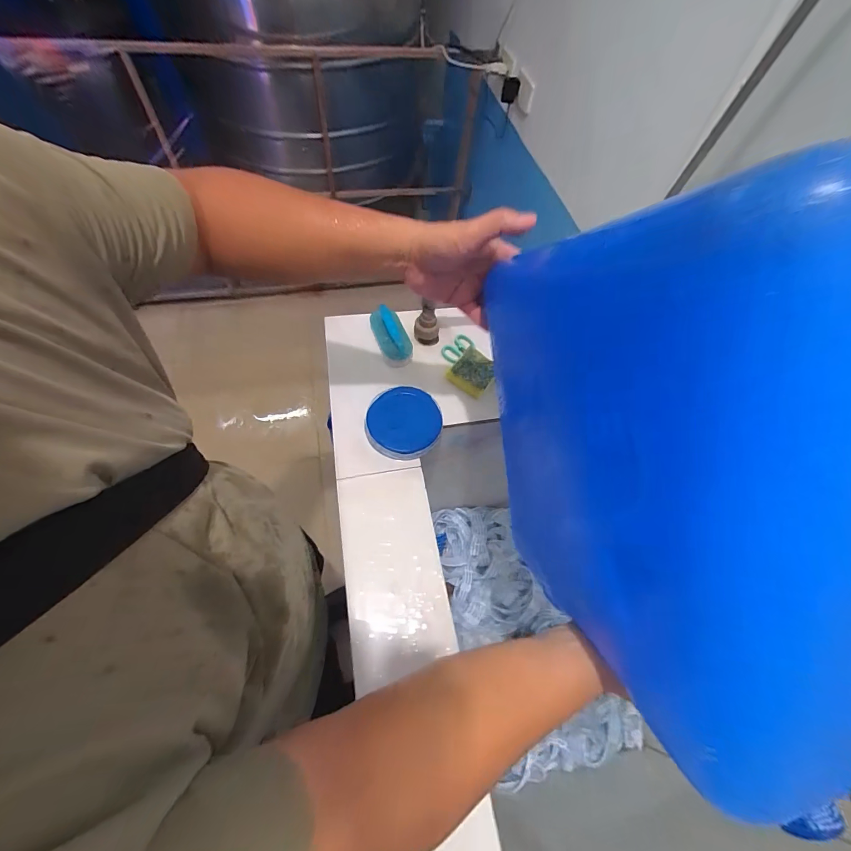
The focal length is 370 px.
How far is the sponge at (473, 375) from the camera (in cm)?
64.9
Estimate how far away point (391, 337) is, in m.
0.650
